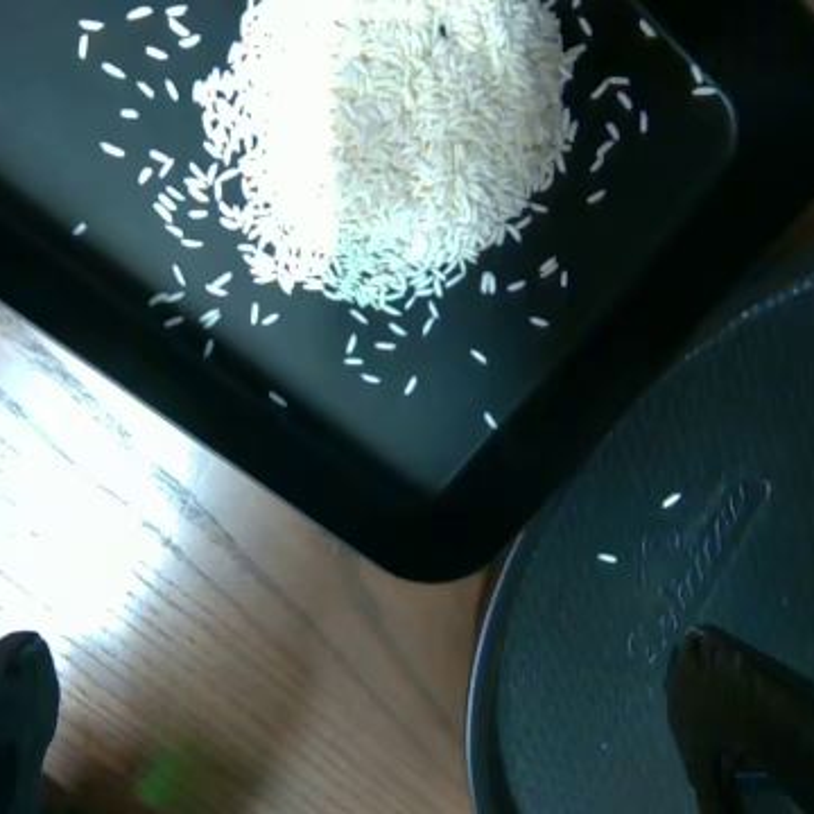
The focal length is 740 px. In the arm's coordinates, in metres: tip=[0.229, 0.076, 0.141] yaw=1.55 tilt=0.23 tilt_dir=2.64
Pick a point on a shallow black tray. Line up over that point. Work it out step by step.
Shallow black tray: pixel (392, 464)
Going straight down, the gripper lands at: (312, 397)
Error right in the picture ≈ 0.027 m
Error up in the picture ≈ -0.024 m
Picture right, in the arm's axes = (cos(yaw), sin(yaw)) = (cos(1.55), sin(1.55)) = (0.021, 1.000)
Picture up, in the arm's axes = (-sin(yaw), cos(yaw)) = (-1.000, 0.021)
Move = error right * picture right + error up * picture up = 0.027 * (0.021, 1.000) + (-0.024) * (-1.000, 0.021) = (0.025, 0.026) m
Target = tip + move = (0.229, 0.076) + (0.025, 0.026) = (0.254, 0.102) m
Distance to move = sqrt(0.025^2 + 0.026^2) = 0.036 m
Lined up to begin with (within 0.02 m)? 0.036 >= 0.02, so no
